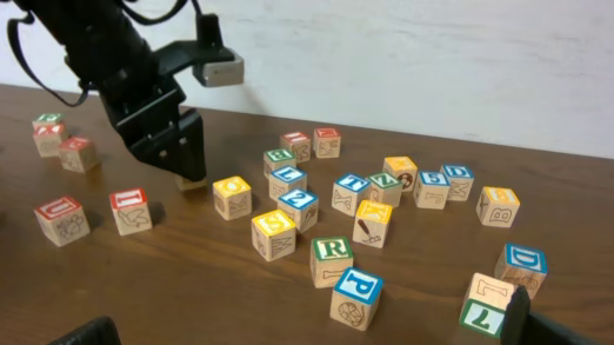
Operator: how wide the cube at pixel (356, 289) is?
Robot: around 0.03m
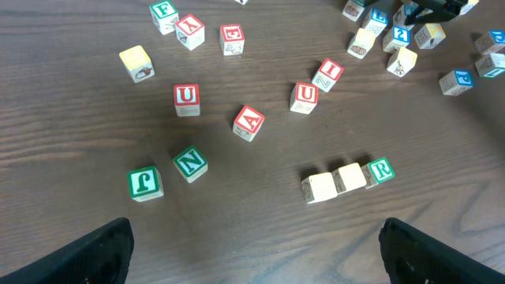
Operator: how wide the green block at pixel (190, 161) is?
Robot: around 0.03m
